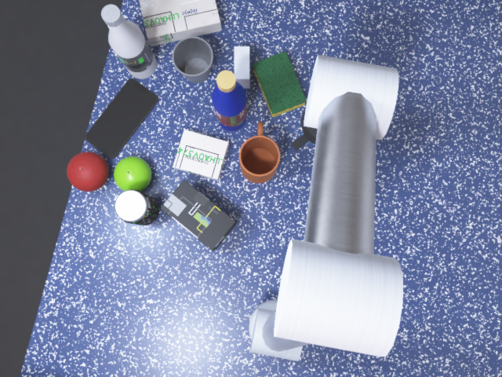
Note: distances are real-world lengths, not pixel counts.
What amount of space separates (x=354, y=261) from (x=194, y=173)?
0.662 m

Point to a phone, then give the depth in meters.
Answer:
(121,118), 1.021 meters

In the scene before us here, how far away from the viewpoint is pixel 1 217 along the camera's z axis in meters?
1.944

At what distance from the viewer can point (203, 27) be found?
3.319 feet

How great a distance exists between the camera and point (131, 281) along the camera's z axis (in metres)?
0.994

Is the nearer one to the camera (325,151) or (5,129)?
(325,151)

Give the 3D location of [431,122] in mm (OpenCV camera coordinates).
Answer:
(360, -130, 1026)

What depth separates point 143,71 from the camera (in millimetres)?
1001

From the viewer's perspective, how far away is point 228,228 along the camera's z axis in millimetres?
928

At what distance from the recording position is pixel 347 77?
511 millimetres

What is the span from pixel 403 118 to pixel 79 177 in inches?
25.00

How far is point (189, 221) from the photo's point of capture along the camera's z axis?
0.930 metres

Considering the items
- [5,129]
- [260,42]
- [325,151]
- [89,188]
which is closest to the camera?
[325,151]

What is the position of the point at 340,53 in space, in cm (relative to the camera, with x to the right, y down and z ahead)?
(18.1, -27.3, 104.2)

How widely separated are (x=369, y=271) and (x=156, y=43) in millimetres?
798

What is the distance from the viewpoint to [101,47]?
2015 millimetres

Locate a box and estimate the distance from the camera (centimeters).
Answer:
(201, 155), 99.4 centimeters

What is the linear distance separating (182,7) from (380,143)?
472 mm

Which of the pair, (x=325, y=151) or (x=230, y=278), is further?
(x=230, y=278)
